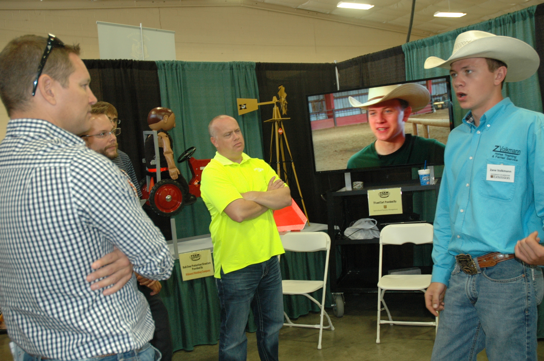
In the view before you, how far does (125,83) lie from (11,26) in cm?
265

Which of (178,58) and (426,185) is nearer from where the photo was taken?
(426,185)

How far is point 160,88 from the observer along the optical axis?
13.0 ft

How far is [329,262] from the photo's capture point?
150 inches

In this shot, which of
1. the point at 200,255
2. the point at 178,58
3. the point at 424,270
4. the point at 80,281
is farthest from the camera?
the point at 178,58

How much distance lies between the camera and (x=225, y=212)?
2301 millimetres

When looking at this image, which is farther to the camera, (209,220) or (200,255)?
(209,220)

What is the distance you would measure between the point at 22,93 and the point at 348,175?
3312 millimetres

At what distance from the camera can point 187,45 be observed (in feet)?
21.1

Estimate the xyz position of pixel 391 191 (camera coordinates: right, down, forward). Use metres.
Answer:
(1.07, 0.10, 3.53)

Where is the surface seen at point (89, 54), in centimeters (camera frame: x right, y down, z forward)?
(-263, -182, 567)

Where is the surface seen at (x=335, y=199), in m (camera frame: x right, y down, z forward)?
(0.65, 0.20, 4.05)

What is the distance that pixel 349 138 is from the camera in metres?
4.00

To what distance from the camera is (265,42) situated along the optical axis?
7.14 meters

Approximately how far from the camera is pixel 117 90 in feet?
12.4

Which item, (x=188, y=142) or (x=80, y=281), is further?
(x=188, y=142)

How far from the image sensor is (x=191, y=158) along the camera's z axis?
3598 millimetres

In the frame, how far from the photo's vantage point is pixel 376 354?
119 inches

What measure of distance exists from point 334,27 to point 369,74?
4.07m

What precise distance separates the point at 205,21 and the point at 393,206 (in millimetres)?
4728

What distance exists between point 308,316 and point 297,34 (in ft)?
17.8

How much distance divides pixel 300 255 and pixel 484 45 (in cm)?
264

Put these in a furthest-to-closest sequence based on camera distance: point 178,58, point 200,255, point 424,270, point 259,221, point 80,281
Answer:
point 178,58
point 424,270
point 200,255
point 259,221
point 80,281
